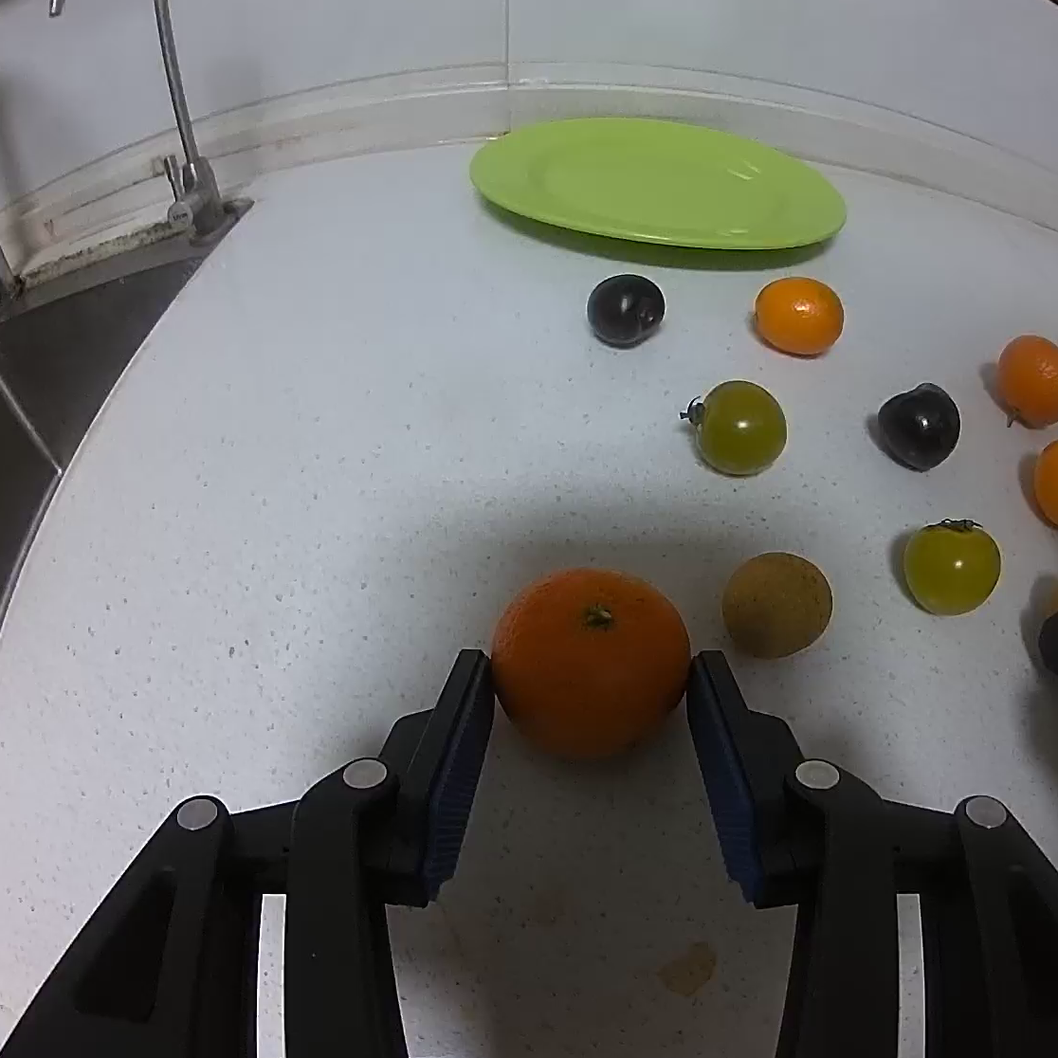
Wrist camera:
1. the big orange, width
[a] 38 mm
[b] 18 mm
[a] 38 mm
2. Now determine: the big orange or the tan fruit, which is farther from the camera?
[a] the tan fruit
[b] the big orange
[a] the tan fruit
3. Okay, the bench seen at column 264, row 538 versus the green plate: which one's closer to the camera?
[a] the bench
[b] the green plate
[a] the bench
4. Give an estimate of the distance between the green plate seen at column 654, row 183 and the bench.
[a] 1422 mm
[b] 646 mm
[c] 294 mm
[c] 294 mm
